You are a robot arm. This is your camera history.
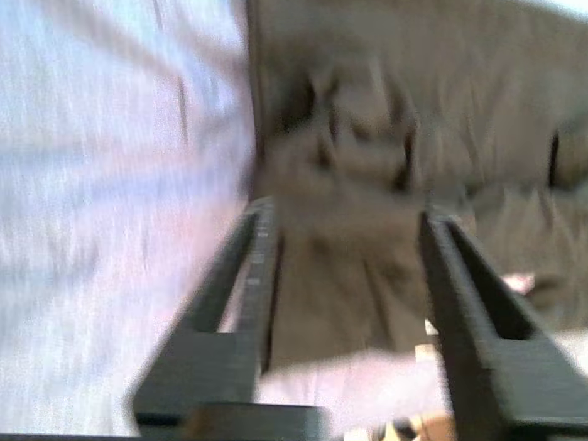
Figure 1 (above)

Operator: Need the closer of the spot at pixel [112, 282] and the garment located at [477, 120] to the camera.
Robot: spot at pixel [112, 282]
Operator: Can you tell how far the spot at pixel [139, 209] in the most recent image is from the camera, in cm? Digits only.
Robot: 23.7
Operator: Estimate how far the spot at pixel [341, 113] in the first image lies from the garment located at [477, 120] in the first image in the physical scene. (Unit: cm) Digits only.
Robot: 14.4
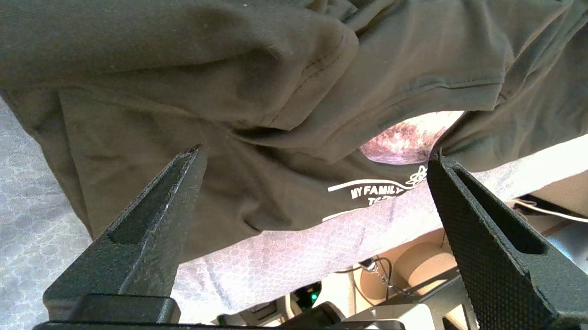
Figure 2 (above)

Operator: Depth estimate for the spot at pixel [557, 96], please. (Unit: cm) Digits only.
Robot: 28.4
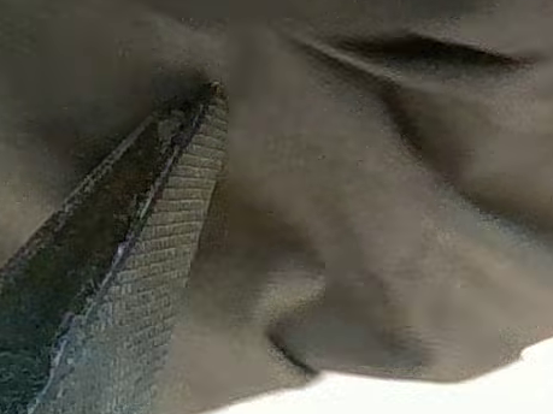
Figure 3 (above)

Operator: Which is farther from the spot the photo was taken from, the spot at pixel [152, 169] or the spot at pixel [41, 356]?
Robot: spot at pixel [152, 169]
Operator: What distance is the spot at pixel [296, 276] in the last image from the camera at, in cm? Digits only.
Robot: 14.5
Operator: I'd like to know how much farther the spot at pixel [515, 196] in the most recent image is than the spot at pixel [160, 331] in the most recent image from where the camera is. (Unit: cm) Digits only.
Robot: 3.9
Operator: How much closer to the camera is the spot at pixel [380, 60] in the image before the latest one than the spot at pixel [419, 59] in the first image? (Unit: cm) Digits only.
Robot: 12.6
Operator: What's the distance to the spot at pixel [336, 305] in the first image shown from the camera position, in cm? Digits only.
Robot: 29.6
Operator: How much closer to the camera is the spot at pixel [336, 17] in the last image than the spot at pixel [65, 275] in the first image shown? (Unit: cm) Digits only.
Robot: 12.0
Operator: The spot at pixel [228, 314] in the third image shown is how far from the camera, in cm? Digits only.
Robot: 14.3
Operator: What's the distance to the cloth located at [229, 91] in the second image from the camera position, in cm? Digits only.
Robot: 11.3
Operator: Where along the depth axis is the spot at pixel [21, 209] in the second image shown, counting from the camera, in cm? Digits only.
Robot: 14.9
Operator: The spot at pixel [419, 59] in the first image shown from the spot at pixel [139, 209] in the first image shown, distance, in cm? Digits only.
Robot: 21.6
